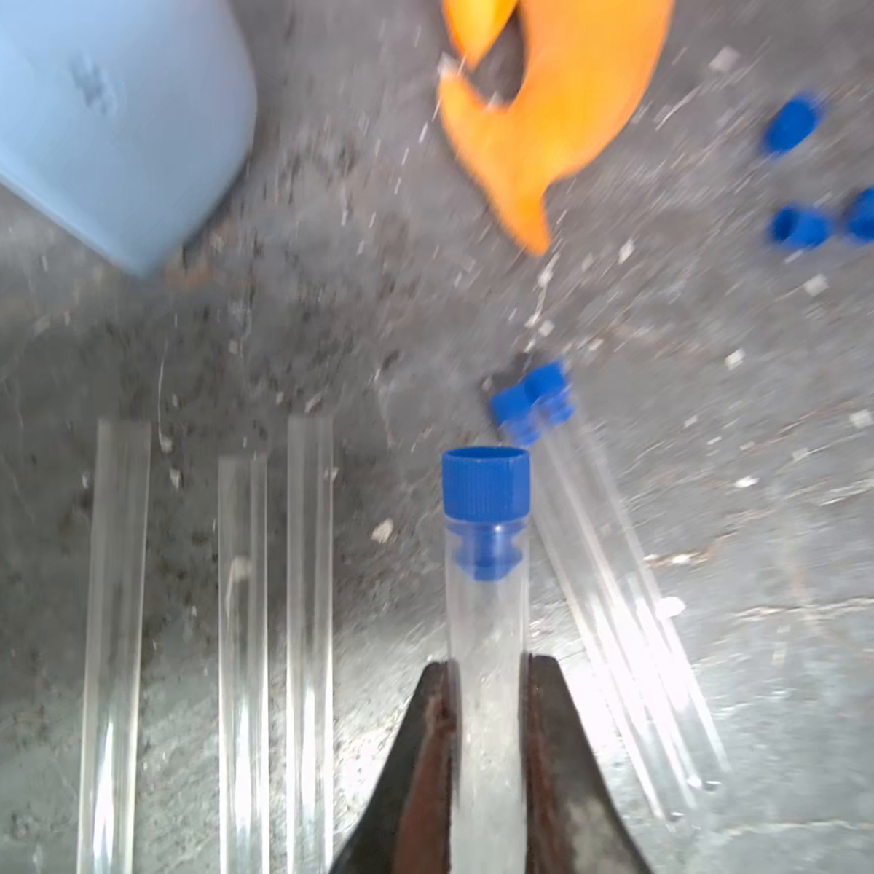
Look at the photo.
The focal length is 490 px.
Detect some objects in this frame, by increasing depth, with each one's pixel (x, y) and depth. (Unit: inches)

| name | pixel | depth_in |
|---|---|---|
| blue cap | [481, 484] | 3.4 |
| clear plastic tube | [309, 800] | 6.6 |
| clear plastic tube | [113, 632] | 6.6 |
| clear plastic tube | [243, 690] | 6.7 |
| orange plastic object | [589, 64] | 6.8 |
| blue cap | [511, 408] | 7.1 |
| clear plastic tube | [639, 706] | 7.2 |
| blue cap | [548, 386] | 7.2 |
| clear plastic tube | [575, 467] | 7.5 |
| blue cap | [795, 226] | 8.0 |
| blue cap | [797, 119] | 8.0 |

